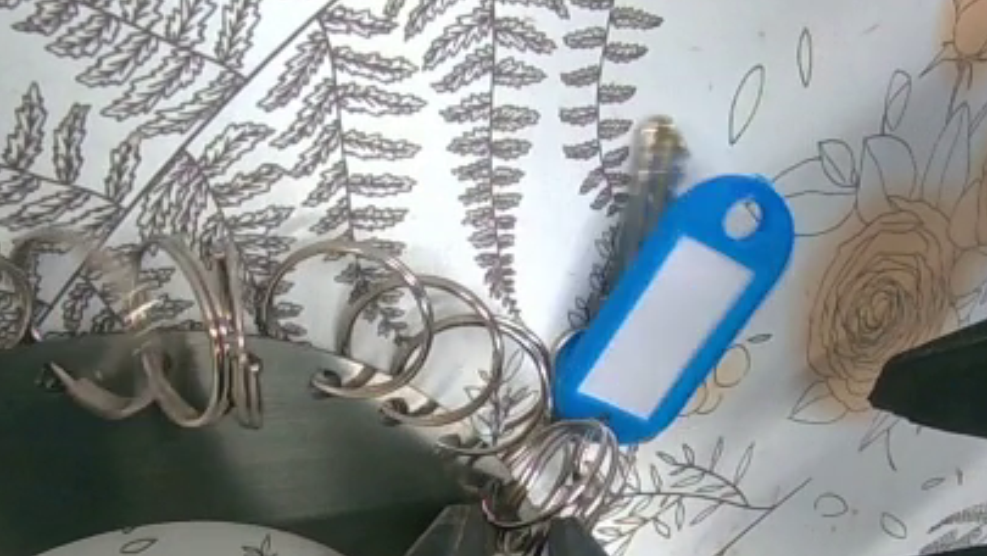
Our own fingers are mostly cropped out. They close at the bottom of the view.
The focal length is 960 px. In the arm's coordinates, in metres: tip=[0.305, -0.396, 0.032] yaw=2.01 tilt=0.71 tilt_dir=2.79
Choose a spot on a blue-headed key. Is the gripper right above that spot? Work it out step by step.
Blue-headed key: at (705, 267)
Spot straight below the gripper: (486, 509)
Gap right in the picture ~ 0.036 m
Gap up in the picture ~ 0.037 m
Picture right, in the arm's axes = (cos(yaw), sin(yaw)) = (cos(2.01), sin(2.01)) = (-0.425, 0.905)
Picture up, in the arm's axes = (-sin(yaw), cos(yaw)) = (-0.905, -0.425)
Move = gap right * picture right + gap up * picture up = 0.036 * (-0.425, 0.905) + 0.037 * (-0.905, -0.425) = (-0.049, 0.017) m
Target = tip + move = (0.305, -0.396) + (-0.049, 0.017) = (0.256, -0.379) m
Distance to move = sqrt((-0.049)**2 + 0.017**2) = 0.052 m
Lined up (within 0.02 m)? 0.052 >= 0.02, so no
